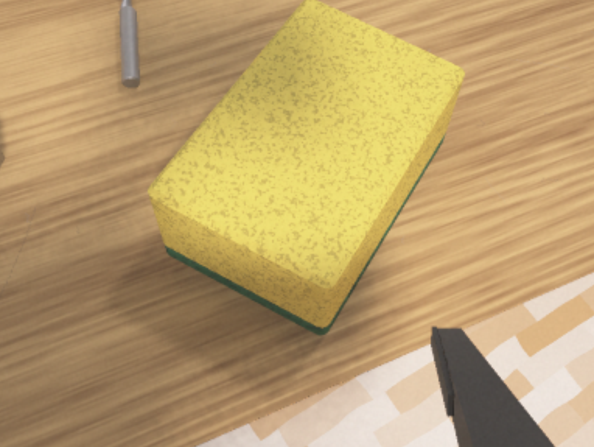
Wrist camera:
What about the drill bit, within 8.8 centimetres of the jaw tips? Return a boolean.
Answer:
False
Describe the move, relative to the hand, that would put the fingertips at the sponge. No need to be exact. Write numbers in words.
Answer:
Two centimetres right, then two centimetres up, then nine centimetres forward
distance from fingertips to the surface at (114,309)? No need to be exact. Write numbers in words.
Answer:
Ten centimetres
